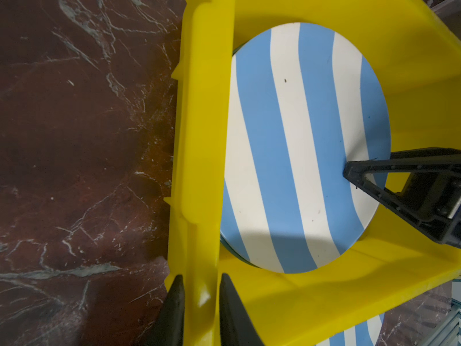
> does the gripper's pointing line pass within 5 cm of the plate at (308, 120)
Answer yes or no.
no
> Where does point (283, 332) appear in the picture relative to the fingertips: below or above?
below
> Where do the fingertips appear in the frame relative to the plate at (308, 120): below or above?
below
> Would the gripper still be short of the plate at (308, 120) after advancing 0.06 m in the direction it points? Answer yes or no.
yes
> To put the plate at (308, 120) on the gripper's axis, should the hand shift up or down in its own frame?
up
